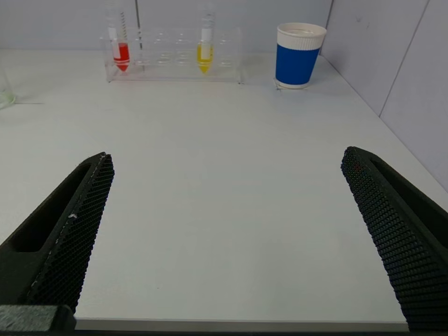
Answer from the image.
the blue-and-white paper cup longest dimension = 4.3 in.
the blue-and-white paper cup width estimate = 2.5 in.
viewer distance to the blue-and-white paper cup = 18.0 in.
